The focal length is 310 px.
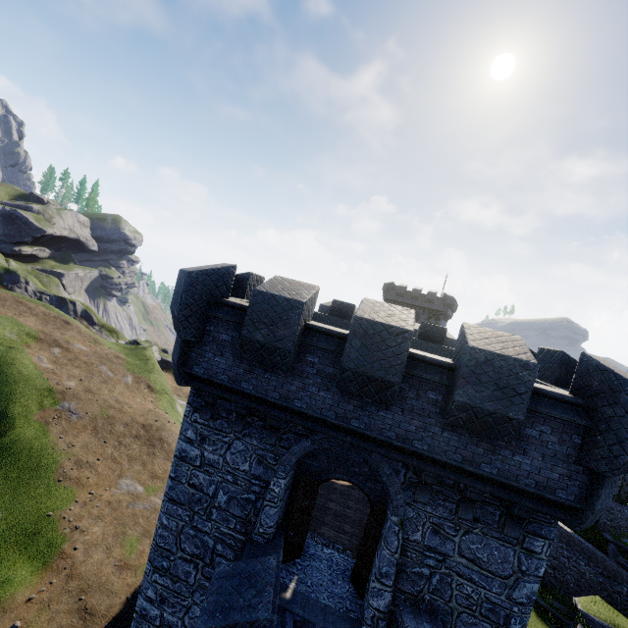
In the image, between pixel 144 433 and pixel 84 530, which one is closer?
pixel 84 530

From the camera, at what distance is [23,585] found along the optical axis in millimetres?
15797

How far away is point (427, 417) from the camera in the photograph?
7227 mm

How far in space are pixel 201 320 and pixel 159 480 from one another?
23.6m

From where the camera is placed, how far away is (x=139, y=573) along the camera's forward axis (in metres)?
17.5

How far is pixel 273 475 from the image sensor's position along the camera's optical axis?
8.53 m

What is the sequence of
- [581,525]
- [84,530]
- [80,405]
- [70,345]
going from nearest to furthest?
[581,525]
[84,530]
[80,405]
[70,345]

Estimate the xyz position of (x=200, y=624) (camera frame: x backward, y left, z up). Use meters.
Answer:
(-5.58, 2.01, -5.52)

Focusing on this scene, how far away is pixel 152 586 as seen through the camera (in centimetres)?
930

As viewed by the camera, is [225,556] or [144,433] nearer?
[225,556]

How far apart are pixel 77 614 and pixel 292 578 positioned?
46.8ft

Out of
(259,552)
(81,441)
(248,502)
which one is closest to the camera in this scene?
(259,552)

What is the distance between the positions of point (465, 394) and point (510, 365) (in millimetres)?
1073

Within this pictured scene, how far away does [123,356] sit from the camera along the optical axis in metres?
39.8

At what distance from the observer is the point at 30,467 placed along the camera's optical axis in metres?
22.2

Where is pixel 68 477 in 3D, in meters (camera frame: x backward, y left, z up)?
(-22.58, 17.67, -11.75)

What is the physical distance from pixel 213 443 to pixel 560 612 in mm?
28831

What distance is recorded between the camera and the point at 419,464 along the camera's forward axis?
24.0 ft

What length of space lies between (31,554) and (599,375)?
88.7ft

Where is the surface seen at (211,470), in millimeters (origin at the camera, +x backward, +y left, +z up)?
(-8945, 2921, -4459)

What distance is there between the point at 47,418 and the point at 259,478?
27.6 m

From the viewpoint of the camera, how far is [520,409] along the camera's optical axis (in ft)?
20.9
